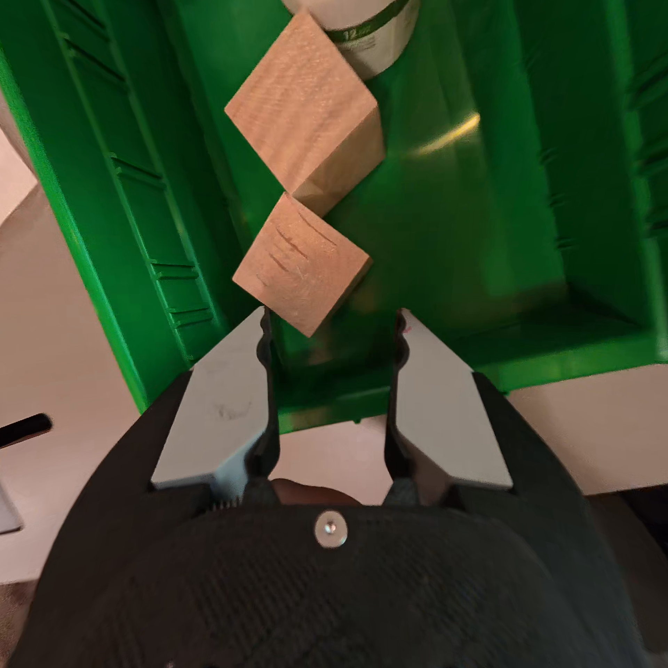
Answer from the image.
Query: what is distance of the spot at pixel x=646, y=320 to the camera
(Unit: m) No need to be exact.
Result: 0.12 m
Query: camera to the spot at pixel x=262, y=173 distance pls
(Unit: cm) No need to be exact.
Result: 18 cm
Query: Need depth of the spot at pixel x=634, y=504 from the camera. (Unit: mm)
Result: 317 mm
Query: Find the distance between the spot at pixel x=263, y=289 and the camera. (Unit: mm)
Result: 139 mm
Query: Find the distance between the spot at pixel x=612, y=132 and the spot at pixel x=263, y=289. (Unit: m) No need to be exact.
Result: 0.16 m
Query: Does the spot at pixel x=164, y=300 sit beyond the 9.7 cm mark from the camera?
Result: Yes
